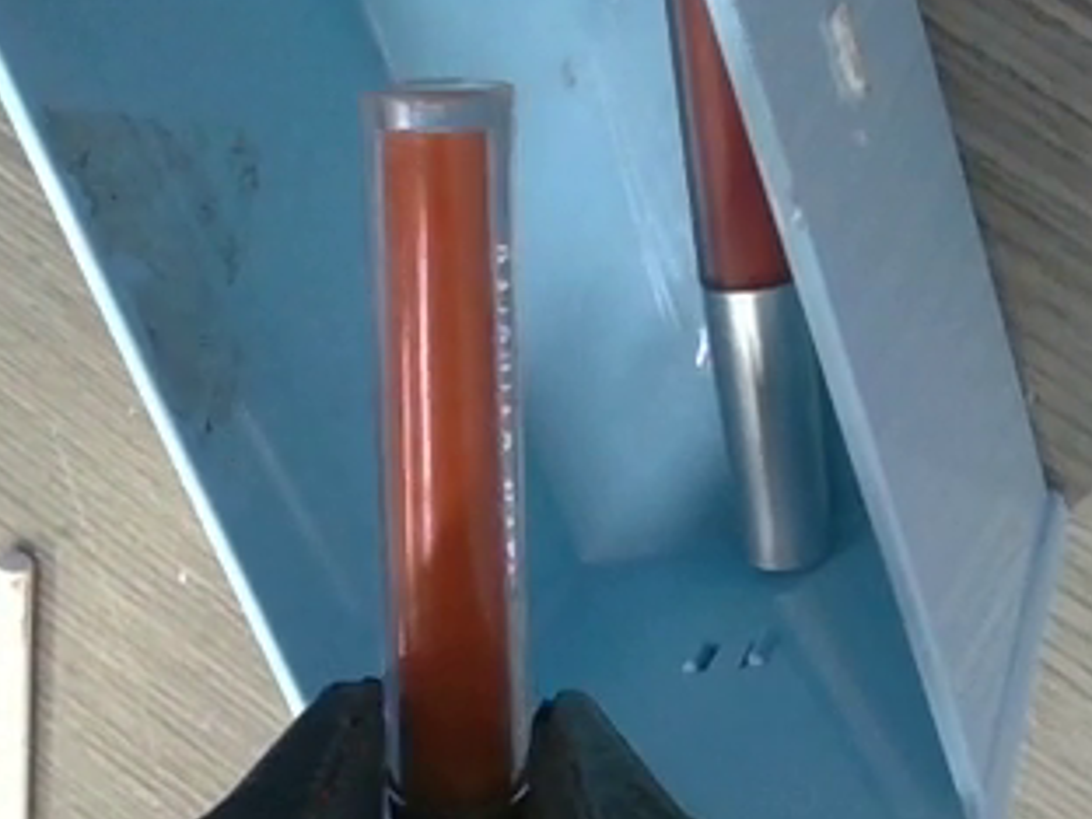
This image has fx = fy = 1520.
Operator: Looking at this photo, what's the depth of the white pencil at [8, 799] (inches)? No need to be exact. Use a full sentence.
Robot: Along the camera's viewing axis, the white pencil at [8, 799] is 13 inches out.
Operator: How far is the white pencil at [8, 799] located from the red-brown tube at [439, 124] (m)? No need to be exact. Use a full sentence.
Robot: A string stretched from the white pencil at [8, 799] to the red-brown tube at [439, 124] would measure 0.25 meters.
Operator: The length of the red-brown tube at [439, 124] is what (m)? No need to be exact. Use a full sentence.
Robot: End to end, the red-brown tube at [439, 124] spans about 0.06 meters.
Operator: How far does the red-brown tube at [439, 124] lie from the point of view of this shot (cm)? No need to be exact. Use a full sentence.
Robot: The red-brown tube at [439, 124] lies at roughly 11 centimeters from the camera.
